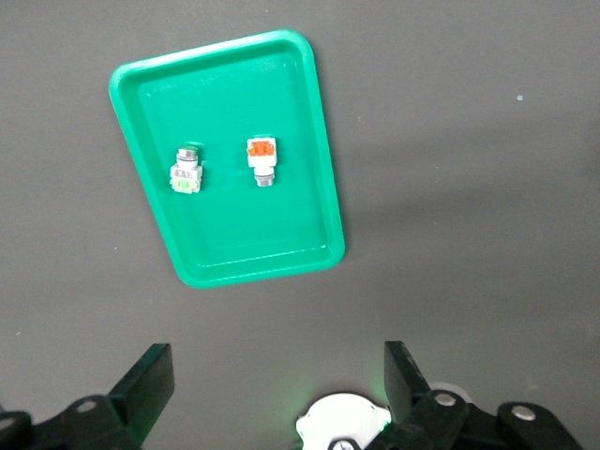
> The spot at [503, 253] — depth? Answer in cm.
About 57.1 centimeters.
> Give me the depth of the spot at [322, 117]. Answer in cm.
Close to 46.5 centimeters.
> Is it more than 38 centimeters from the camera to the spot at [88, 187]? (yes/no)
Yes
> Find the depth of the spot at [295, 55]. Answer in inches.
The camera is 17.8 inches from the spot at [295, 55].
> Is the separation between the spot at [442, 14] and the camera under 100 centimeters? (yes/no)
Yes
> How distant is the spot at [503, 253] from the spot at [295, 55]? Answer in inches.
They're about 17.0 inches apart.
